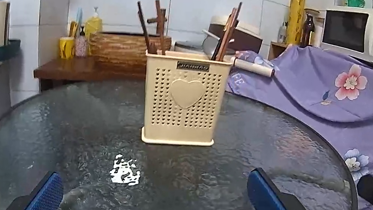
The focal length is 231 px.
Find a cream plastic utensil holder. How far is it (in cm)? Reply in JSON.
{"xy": [185, 102], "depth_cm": 38.0}
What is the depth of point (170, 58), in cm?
35.2
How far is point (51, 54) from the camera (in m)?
1.036
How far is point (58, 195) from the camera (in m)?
0.105
